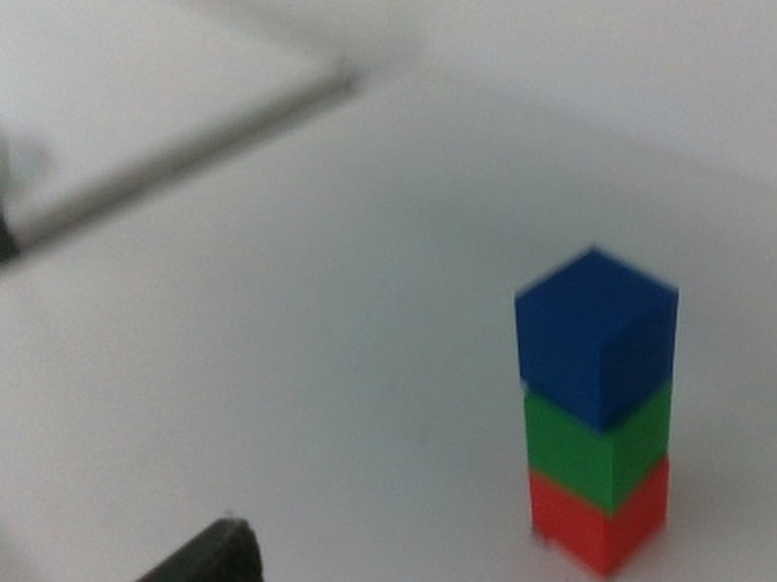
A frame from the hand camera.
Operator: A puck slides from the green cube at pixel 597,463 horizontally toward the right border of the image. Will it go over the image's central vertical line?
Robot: no
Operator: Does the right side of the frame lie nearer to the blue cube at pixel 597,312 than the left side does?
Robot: yes
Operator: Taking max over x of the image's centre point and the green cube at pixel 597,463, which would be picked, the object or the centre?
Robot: the object
